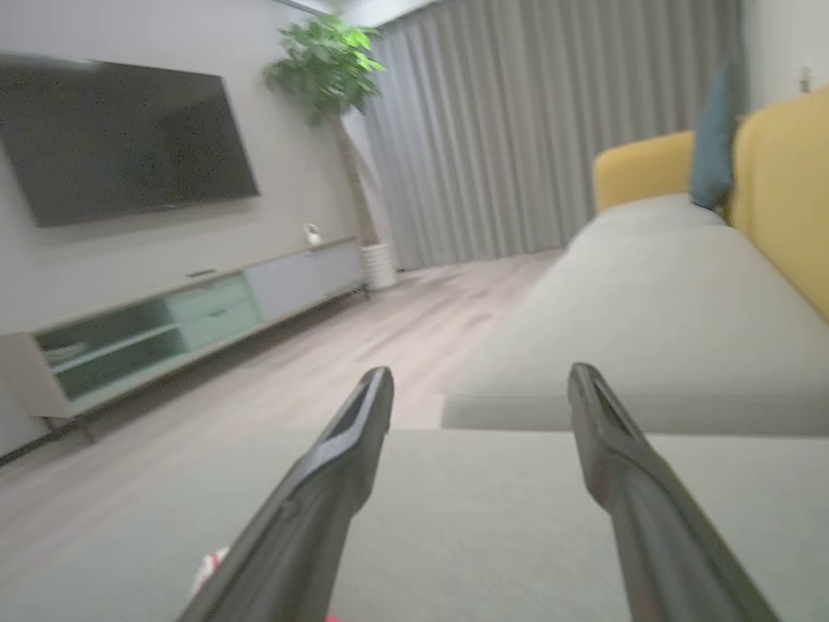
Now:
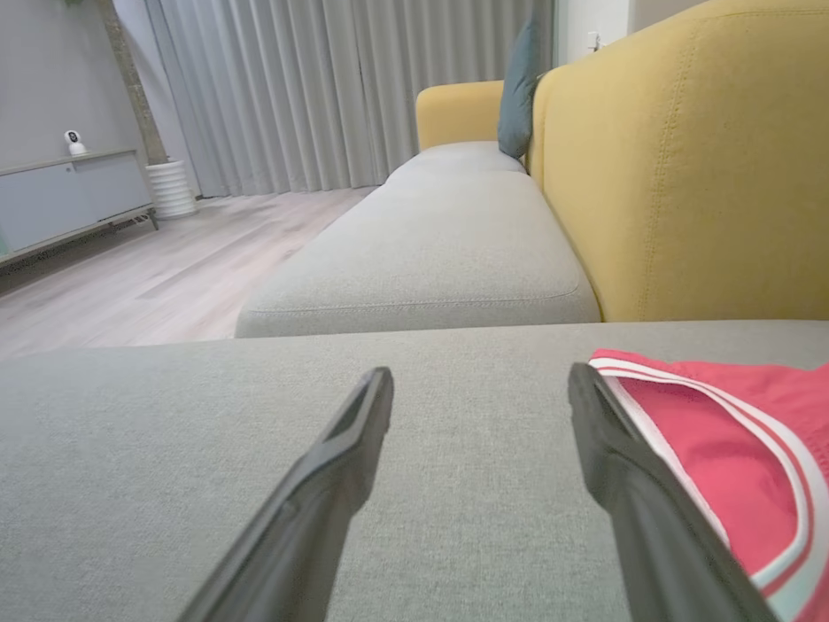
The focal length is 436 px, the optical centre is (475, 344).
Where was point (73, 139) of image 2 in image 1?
[311, 231]
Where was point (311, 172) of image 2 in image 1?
[492, 241]
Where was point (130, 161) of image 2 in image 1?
[351, 246]
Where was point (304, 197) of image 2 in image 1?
[486, 264]
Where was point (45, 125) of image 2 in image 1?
[292, 221]
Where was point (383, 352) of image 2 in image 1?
hidden
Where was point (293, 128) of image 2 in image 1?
[478, 204]
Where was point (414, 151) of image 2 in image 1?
[591, 212]
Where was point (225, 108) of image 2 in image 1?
[423, 194]
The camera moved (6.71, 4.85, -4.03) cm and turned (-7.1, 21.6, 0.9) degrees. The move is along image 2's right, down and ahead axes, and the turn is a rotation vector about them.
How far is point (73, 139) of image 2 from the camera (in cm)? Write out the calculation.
Match in image 1: (311, 231)
Lens distortion: too large to triangulate
Depth by eye ≈ 244.9 cm
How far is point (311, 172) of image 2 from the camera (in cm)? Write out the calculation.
Match in image 1: (492, 241)
Lens distortion: small
With the camera's turn undone = (492, 241) rotated by (7.1, -21.6, -0.9) degrees = (316, 174)
Disparity in x = 316 − 311 = 5 px, too small to triangulate
Depth by eye ≈ 362.8 cm
